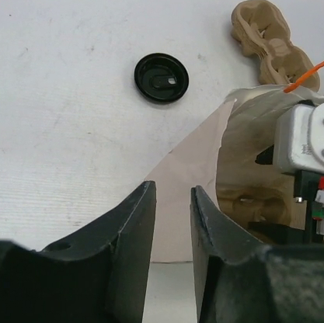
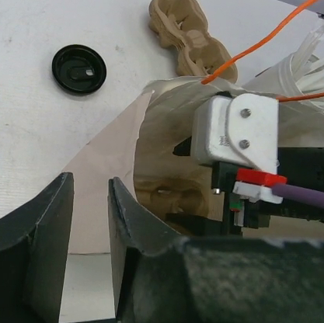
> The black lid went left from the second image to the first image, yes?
no
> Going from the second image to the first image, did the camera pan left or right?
left
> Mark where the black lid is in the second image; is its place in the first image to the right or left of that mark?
right
